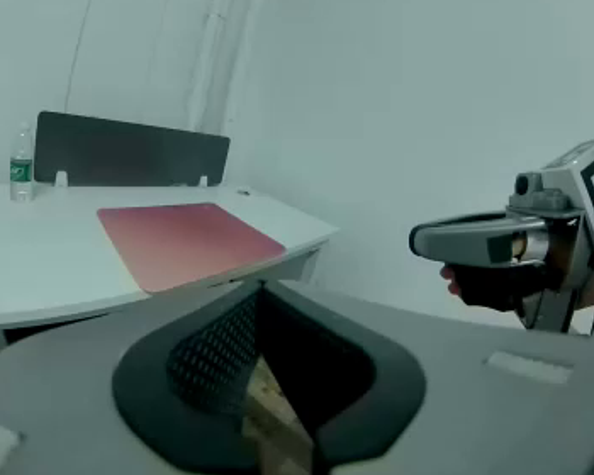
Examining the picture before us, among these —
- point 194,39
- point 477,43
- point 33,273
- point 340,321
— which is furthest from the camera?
point 194,39

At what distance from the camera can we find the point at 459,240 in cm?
18.5

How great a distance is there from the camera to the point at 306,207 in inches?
47.28

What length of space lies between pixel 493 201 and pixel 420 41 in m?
0.667

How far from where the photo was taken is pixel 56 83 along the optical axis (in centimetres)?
52.5

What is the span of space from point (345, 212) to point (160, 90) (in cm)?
95.4

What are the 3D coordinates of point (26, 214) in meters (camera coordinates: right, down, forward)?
(-0.674, -0.006, 0.446)

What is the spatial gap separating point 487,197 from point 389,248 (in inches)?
16.06

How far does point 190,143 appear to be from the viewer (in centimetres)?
95.0

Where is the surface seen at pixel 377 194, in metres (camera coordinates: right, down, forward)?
(0.327, -0.164, 1.021)

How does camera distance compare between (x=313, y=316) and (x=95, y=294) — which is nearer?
(x=313, y=316)

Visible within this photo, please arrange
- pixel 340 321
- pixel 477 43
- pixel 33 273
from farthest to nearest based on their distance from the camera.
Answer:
1. pixel 477 43
2. pixel 33 273
3. pixel 340 321

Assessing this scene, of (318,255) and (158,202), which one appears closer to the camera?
(158,202)

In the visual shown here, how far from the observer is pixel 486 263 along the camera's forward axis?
0.587 ft

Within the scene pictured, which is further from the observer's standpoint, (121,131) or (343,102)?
(343,102)

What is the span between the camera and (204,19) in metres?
0.810

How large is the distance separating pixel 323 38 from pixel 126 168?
1.065m

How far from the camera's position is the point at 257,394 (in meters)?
1.138

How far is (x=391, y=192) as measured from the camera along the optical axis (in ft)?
3.256

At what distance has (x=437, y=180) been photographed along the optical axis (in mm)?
894

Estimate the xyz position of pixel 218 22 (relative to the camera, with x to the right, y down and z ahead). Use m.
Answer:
(-0.324, -0.912, 0.807)

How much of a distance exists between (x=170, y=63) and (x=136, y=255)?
836 mm

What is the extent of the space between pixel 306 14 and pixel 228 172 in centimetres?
94.5
